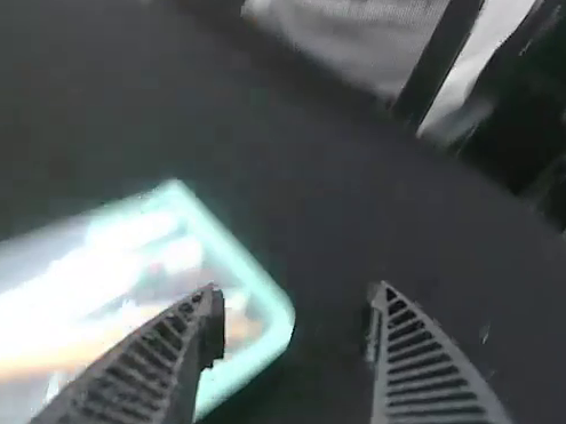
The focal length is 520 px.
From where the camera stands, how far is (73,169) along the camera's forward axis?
1.019 ft

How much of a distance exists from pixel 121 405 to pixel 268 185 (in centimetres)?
27.2

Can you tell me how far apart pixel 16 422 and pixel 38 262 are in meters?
0.08

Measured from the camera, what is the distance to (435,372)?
96mm

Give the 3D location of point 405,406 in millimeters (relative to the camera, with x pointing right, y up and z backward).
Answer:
(21, -33, -90)

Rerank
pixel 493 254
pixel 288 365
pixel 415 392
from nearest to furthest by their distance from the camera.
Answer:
pixel 415 392 < pixel 288 365 < pixel 493 254

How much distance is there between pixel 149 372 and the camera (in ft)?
0.31

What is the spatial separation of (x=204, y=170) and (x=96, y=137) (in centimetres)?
7.2

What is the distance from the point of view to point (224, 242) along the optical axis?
0.31 metres

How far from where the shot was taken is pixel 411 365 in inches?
3.85

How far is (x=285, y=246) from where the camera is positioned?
0.33 m

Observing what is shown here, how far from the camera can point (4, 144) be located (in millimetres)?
306

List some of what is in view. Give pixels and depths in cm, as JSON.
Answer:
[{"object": "pouch", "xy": [97, 273], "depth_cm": 27.6}]

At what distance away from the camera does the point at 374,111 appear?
44.9cm

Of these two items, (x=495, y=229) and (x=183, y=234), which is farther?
(x=495, y=229)

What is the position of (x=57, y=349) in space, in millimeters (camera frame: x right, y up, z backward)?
(-108, -66, -246)

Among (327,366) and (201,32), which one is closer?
(327,366)

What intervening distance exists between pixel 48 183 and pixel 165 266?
8.5cm
